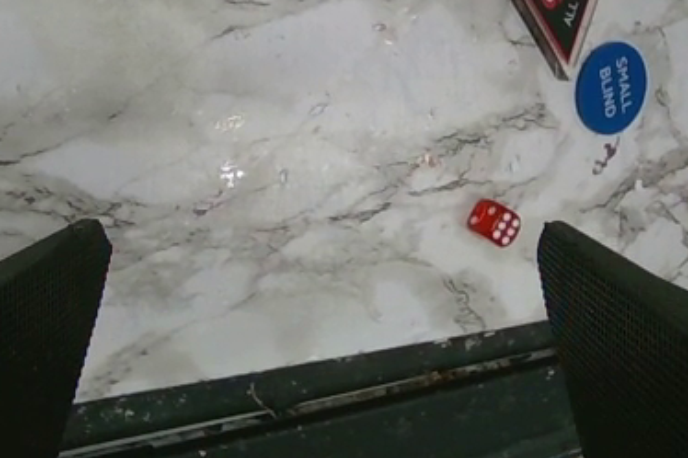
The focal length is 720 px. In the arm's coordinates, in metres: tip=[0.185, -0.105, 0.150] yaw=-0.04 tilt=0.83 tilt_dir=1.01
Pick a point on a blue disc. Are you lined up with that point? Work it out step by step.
Blue disc: pixel (611, 81)
Going straight down, the gripper lands at: (154, 137)
Offset right in the picture: about 0.235 m
Offset up in the picture: about 0.011 m
Picture right, in the arm's axes = (cos(yaw), sin(yaw)) = (cos(-0.04), sin(-0.04)) = (0.999, -0.040)
Picture up, in the arm's axes = (-sin(yaw), cos(yaw)) = (0.040, 0.999)
Move = offset right * picture right + offset up * picture up = 0.235 * (0.999, -0.040) + 0.011 * (0.040, 0.999) = (0.235, 0.002) m
Goal = tip + move = (0.185, -0.105) + (0.235, 0.002) = (0.420, -0.103) m
Distance to move = sqrt(0.235^2 + 0.002^2) = 0.235 m
Lined up (within 0.02 m)? 0.235 >= 0.02, so no
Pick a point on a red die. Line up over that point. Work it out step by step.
Red die: pixel (492, 219)
Going straight down, the gripper lands at: (154, 137)
Offset right in the picture: about 0.154 m
Offset up in the picture: about -0.050 m
Picture right, in the arm's axes = (cos(yaw), sin(yaw)) = (cos(-0.04), sin(-0.04)) = (0.999, -0.040)
Picture up, in the arm's axes = (-sin(yaw), cos(yaw)) = (0.040, 0.999)
Move = offset right * picture right + offset up * picture up = 0.154 * (0.999, -0.040) + (-0.050) * (0.040, 0.999) = (0.152, -0.056) m
Goal = tip + move = (0.185, -0.105) + (0.152, -0.056) = (0.337, -0.161) m
Distance to move = sqrt(0.152^2 + (-0.056)^2) = 0.162 m
Lined up already (within 0.02 m)? 0.162 >= 0.02, so no
